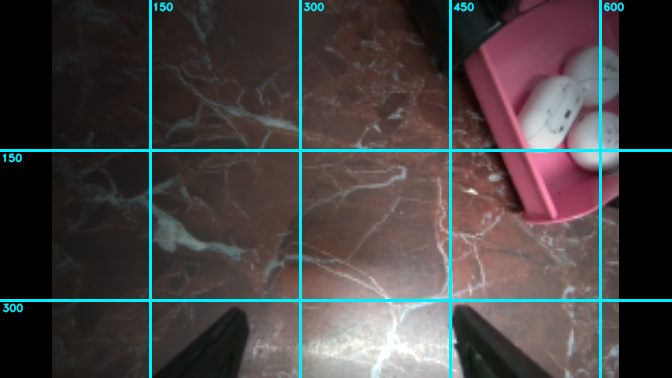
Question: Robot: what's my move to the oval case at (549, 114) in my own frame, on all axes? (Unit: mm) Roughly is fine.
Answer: 161 millimeters right, 62 millimeters up and 120 millimeters forward.

